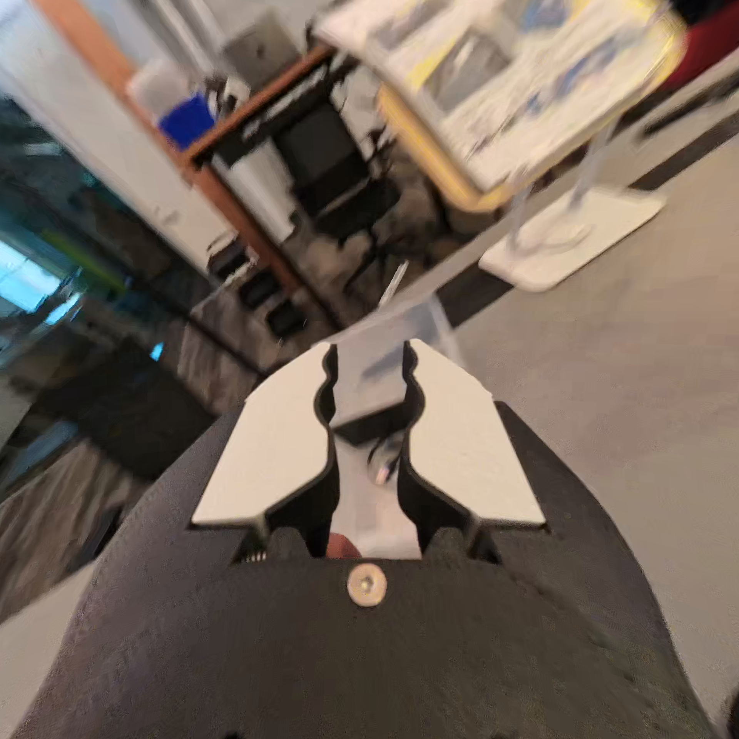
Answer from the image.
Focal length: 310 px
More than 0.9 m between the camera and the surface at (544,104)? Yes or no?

No

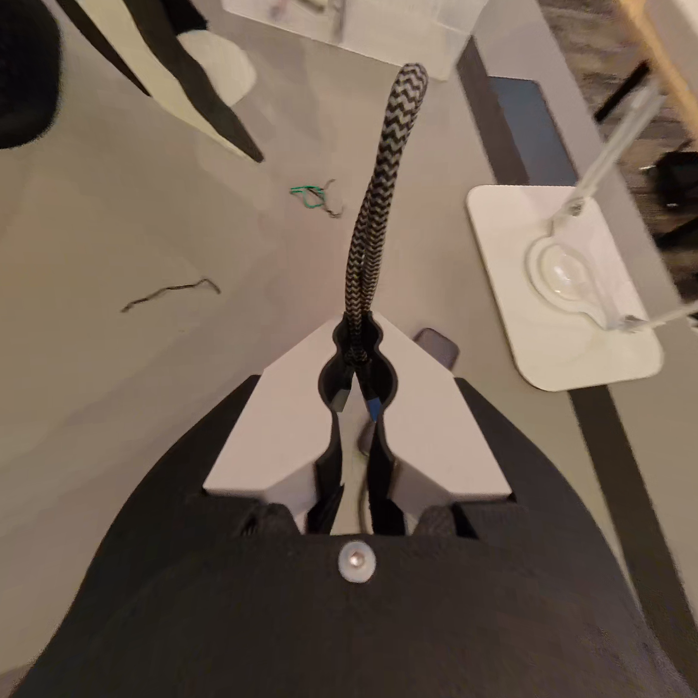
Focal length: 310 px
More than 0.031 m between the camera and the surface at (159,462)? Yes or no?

Yes

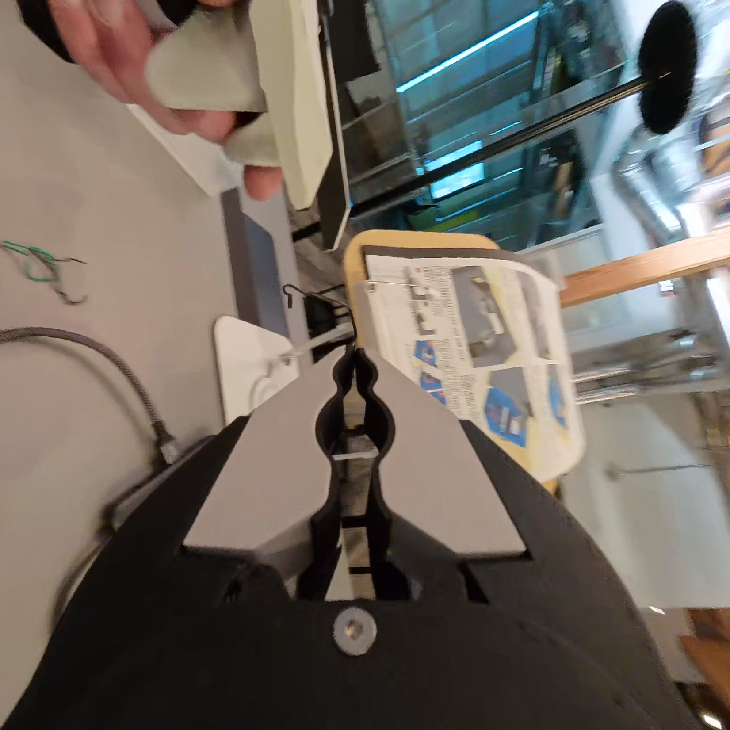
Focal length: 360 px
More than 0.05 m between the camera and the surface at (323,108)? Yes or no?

Yes

